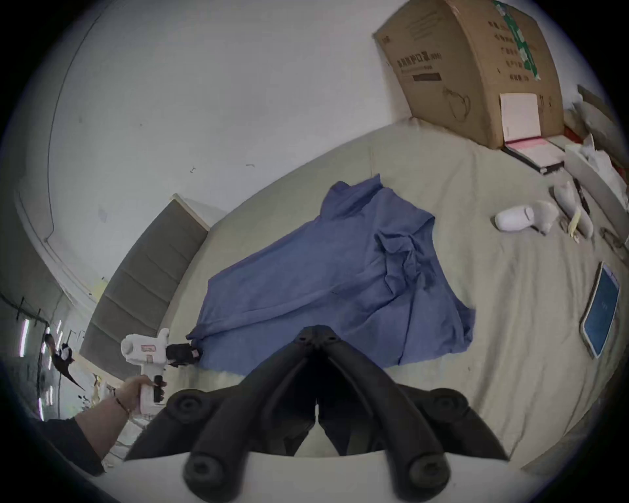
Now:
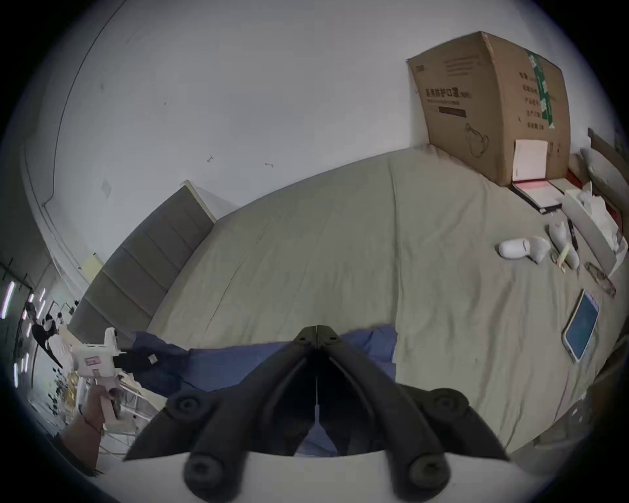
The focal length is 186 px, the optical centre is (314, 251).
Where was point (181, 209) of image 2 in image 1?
[174, 222]
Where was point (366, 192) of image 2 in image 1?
[345, 177]
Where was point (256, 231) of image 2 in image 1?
[241, 234]
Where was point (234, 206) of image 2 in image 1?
[224, 211]
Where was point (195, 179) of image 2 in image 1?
[182, 191]
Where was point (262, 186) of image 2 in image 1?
[247, 187]
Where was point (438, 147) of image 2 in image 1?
[420, 119]
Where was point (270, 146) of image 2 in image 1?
[248, 146]
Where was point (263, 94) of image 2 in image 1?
[232, 96]
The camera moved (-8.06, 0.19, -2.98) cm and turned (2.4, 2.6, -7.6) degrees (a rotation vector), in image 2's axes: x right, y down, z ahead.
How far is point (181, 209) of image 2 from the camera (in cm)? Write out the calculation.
In image 1: (174, 222)
Lens distortion: too large to triangulate
Depth by eye ~ 97.7 cm
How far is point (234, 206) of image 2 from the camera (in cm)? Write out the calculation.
In image 1: (224, 211)
Lens distortion: too large to triangulate
Depth by eye ~ 119.3 cm
